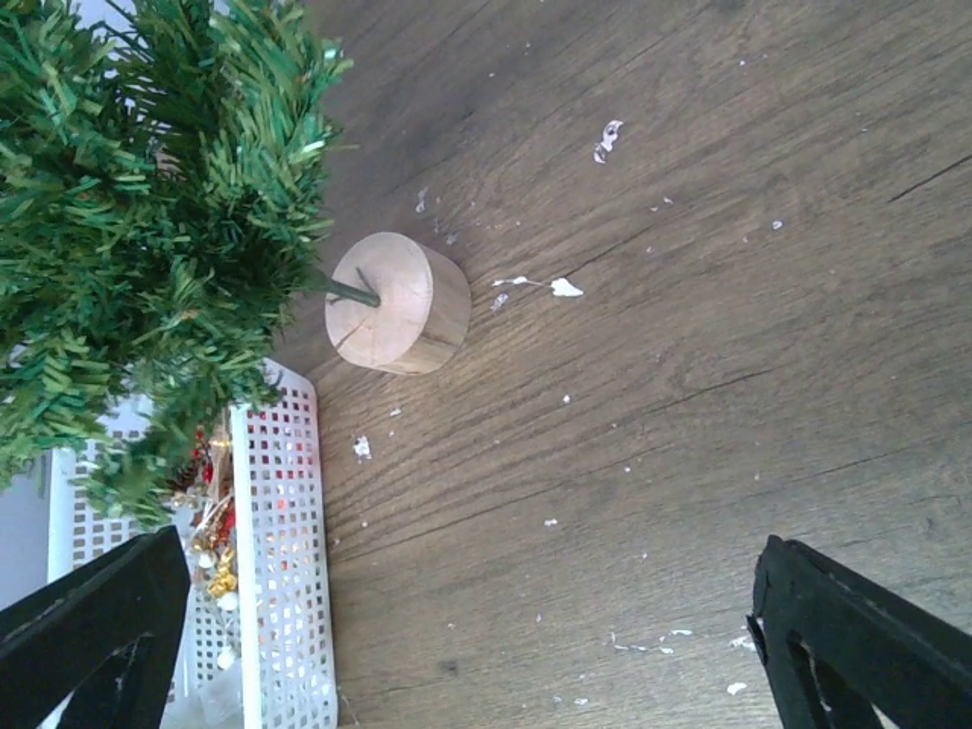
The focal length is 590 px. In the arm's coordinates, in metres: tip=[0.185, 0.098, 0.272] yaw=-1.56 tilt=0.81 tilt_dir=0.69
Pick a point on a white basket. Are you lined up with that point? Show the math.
White basket: pixel (284, 606)
Where the gripper would land if it went straight down: (765, 496)
Error right in the image ≈ -0.291 m
Error up in the image ≈ -0.081 m
Image right, in the arm's axes = (cos(yaw), sin(yaw)) = (cos(-1.56), sin(-1.56)) = (0.011, -1.000)
Image up, in the arm's axes = (-sin(yaw), cos(yaw)) = (1.000, 0.011)
Move = error right × image right + error up × image up = -0.291 × (0.011, -1.000) + (-0.081) × (1.000, 0.011) = (-0.084, 0.290) m
Target = tip + move = (0.185, 0.098) + (-0.084, 0.290) = (0.101, 0.388) m
Length of the move = √((-0.084)² + 0.290²) = 0.302 m
Lined up (within 0.02 m)? 0.302 ≥ 0.02, so no
